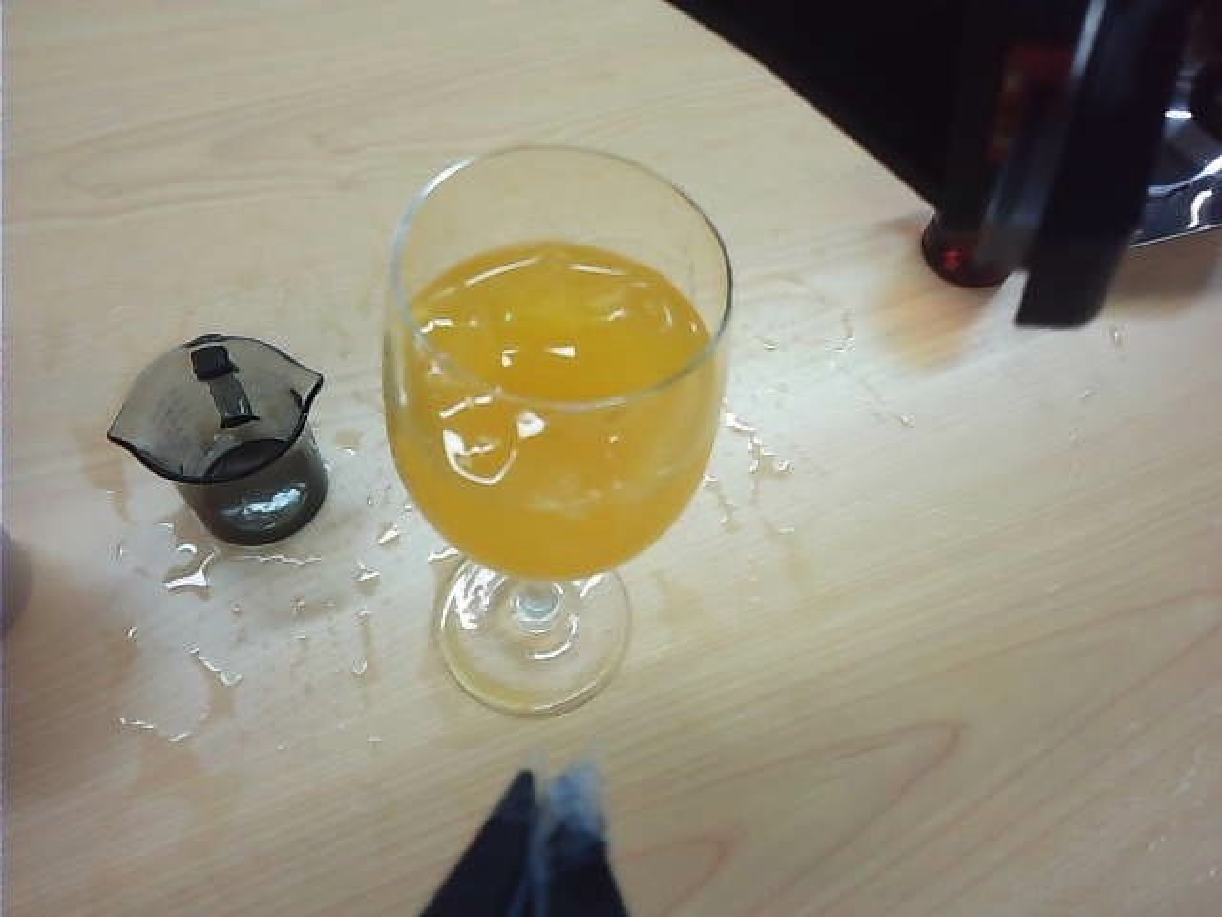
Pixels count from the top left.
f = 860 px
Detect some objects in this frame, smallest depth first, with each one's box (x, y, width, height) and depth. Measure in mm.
- wine glass: [384, 147, 347, 567], 187 mm
- small black measuring cup: [107, 334, 221, 212], 341 mm

